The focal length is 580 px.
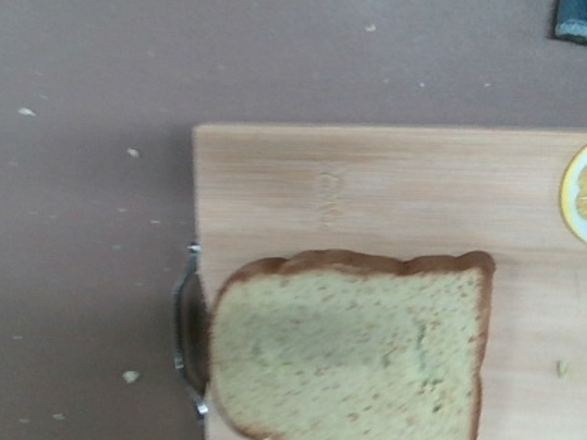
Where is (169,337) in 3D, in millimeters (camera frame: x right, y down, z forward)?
(-73, 69, 336)

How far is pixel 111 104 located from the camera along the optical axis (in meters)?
0.308

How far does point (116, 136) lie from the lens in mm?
312

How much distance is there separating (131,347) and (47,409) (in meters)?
0.079

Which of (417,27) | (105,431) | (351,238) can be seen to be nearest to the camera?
(417,27)

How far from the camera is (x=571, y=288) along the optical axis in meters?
0.282

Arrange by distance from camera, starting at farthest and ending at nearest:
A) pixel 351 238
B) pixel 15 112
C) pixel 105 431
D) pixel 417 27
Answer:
pixel 105 431, pixel 15 112, pixel 351 238, pixel 417 27

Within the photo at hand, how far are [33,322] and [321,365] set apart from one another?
181 millimetres

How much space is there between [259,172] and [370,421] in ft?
0.468

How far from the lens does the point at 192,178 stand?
311 millimetres

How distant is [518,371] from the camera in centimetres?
29.8

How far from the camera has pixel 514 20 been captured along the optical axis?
10.56 inches

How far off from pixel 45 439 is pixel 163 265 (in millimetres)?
155

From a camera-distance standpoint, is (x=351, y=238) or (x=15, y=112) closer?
(x=351, y=238)

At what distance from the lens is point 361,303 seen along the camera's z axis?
28.5 centimetres

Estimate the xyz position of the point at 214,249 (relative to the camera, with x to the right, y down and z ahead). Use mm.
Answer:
(-42, 16, 308)

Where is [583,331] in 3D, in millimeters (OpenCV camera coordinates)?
(144, 56, 286)

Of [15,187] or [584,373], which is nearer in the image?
[584,373]

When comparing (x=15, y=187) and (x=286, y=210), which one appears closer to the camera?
(x=286, y=210)

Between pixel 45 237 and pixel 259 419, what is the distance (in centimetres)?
16.1

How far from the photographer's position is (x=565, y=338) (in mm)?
289

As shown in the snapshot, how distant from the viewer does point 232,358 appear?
0.991 ft

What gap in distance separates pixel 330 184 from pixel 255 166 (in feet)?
0.127
